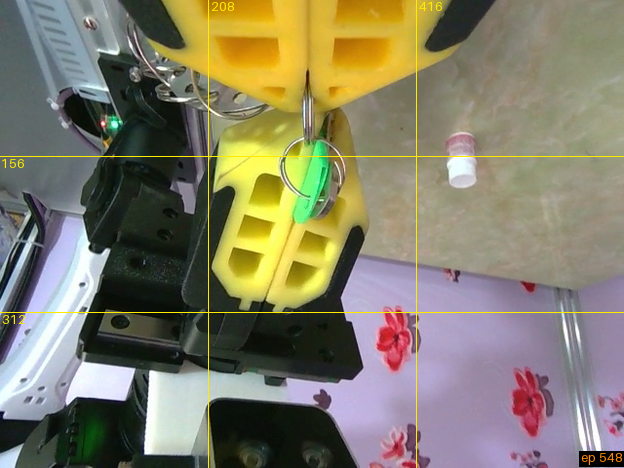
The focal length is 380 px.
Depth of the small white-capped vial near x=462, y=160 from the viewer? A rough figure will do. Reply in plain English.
The small white-capped vial near x=462, y=160 sits about 15 inches away.
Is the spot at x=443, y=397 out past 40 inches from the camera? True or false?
false
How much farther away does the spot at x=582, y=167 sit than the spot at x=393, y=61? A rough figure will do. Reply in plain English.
By about 14 inches.
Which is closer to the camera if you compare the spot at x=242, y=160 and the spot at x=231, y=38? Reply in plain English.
It's the spot at x=231, y=38.
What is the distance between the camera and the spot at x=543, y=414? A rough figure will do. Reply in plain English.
Maybe 28 inches.
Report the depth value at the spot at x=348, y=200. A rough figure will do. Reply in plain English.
Maybe 5 inches.
